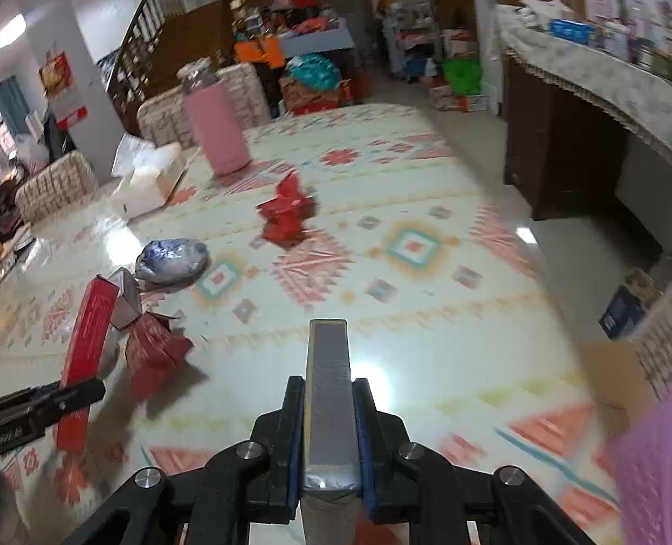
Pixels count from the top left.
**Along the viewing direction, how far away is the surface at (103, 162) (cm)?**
About 231.7 centimeters from the camera.

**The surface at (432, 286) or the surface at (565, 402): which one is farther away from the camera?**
That's the surface at (432, 286).

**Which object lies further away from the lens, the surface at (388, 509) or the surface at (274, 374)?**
The more distant is the surface at (274, 374).

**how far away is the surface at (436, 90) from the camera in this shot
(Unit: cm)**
Its depth is about 253.9 centimeters.

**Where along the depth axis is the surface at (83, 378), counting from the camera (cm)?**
Somewhere near 17.9 centimeters.

